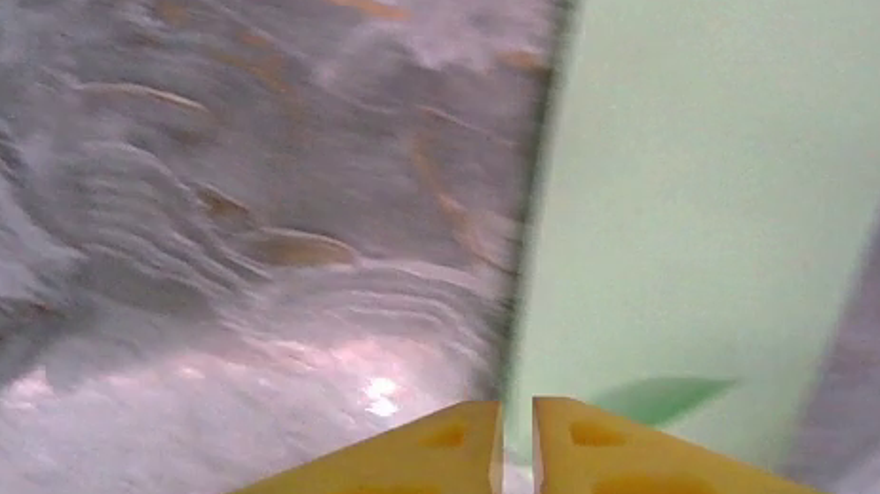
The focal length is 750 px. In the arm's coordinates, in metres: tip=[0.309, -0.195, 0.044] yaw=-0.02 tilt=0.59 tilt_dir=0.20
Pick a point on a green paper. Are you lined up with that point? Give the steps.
Green paper: pixel (753, 54)
Spot straight below the gripper: (400, 322)
Gap right in the picture ~ 0.077 m
Gap up in the picture ~ 0.035 m
Picture right, in the arm's axes = (cos(yaw), sin(yaw)) = (cos(-0.02), sin(-0.02)) = (1.000, -0.020)
Picture up, in the arm's axes = (-sin(yaw), cos(yaw)) = (0.020, 1.000)
Move = gap right * picture right + gap up * picture up = 0.077 * (1.000, -0.020) + 0.035 * (0.020, 1.000) = (0.078, 0.033) m
Goal = tip + move = (0.309, -0.195) + (0.078, 0.033) = (0.387, -0.162) m
Distance to move = sqrt(0.078**2 + 0.033**2) = 0.085 m
Lined up (within 0.02 m)? 0.085 >= 0.02, so no
